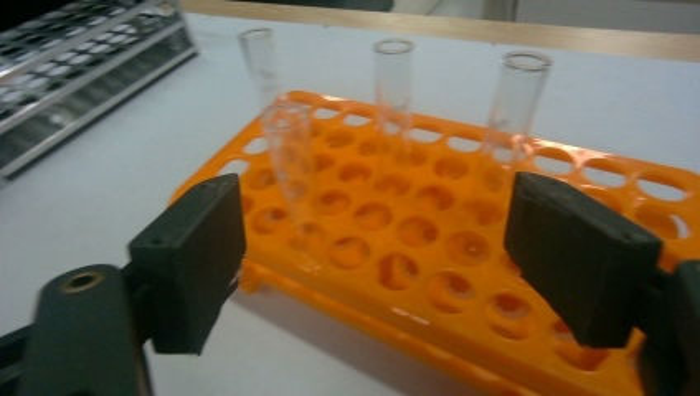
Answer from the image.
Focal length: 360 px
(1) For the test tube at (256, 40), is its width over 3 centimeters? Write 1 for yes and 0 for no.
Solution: 0
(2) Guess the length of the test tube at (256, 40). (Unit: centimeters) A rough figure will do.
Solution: 4
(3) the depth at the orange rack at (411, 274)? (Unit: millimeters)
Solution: 150
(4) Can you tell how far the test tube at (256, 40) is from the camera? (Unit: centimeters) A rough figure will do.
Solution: 17
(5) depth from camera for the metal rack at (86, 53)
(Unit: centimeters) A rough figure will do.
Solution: 34
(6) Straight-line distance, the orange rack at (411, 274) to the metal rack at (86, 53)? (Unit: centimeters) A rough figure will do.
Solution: 37
